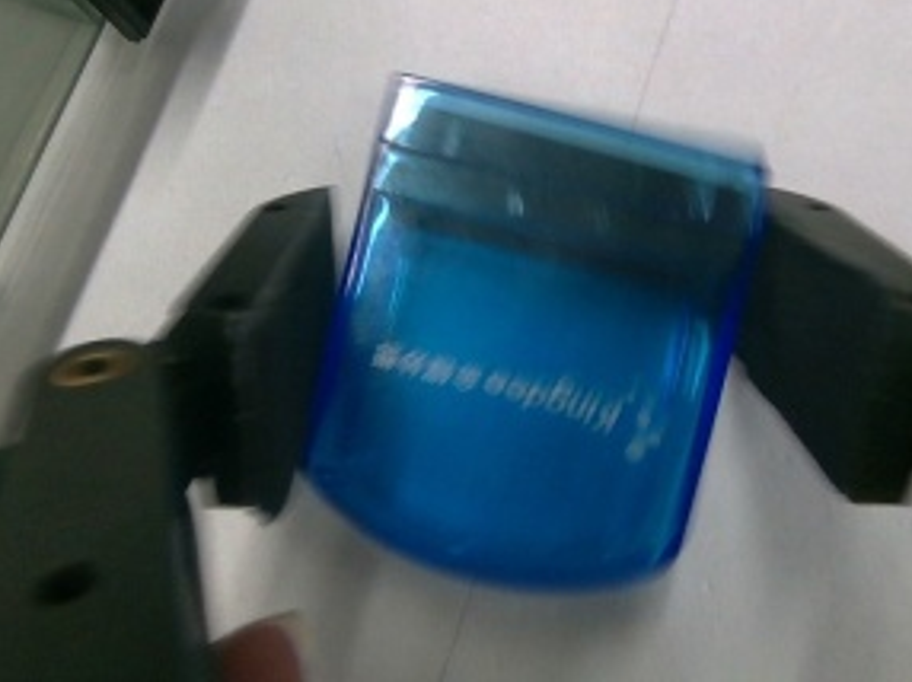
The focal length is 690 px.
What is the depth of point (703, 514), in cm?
10.2
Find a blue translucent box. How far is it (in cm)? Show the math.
Pixel: (534, 380)
Opposite edges: (477, 575), (582, 118)
Apparent size = sqrt((582 - 477)^2 + (575 - 118)^2) = 469 px
Actual size ≈ 5.9 cm
Distance from the camera = focal length * actual size / apparent size = 690 * 5.9 / 469 = 8.7 cm
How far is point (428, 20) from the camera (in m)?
0.116
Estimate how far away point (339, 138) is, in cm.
11.2
